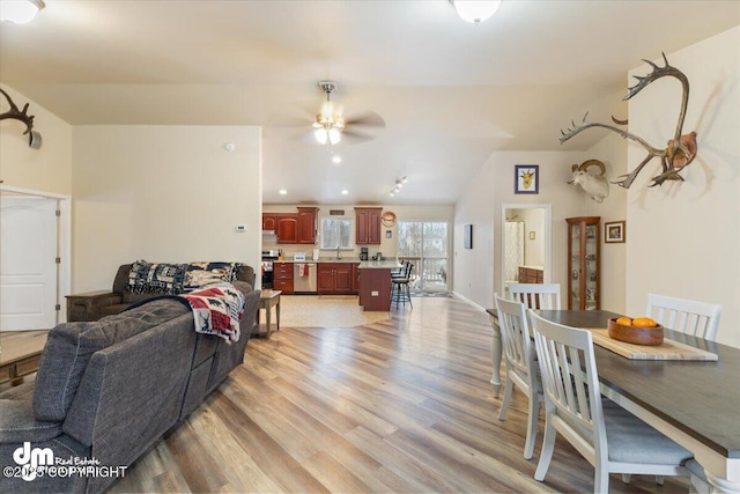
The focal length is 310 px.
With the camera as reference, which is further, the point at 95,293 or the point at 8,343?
the point at 95,293

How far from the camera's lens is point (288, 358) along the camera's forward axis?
3.47 m

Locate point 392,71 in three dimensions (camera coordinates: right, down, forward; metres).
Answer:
(0.23, -1.76, 3.10)

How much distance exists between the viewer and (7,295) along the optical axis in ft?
13.8

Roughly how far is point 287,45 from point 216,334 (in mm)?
2453

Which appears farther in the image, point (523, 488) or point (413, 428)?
point (413, 428)

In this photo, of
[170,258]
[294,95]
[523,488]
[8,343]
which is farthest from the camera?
[170,258]

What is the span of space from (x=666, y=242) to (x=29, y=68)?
21.7 ft

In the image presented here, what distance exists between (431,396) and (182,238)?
4.07 m

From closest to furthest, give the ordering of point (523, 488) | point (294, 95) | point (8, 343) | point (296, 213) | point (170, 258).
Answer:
point (523, 488) < point (8, 343) < point (294, 95) < point (170, 258) < point (296, 213)

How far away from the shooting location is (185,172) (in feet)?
14.9

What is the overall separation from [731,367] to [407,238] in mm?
7023

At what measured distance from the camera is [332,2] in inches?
86.7

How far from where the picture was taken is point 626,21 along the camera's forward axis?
2402 millimetres

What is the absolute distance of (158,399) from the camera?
5.71 feet

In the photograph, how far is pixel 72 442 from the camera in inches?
52.9

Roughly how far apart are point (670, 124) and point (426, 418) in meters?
3.43

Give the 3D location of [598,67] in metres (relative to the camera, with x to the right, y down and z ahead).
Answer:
(2.26, -1.78, 3.06)

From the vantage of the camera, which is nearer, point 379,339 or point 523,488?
point 523,488

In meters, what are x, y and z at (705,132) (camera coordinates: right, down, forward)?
(2.86, -0.98, 2.63)

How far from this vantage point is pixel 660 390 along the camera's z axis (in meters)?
1.19

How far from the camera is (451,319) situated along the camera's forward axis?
17.1 feet

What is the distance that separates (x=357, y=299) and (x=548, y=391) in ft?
19.4
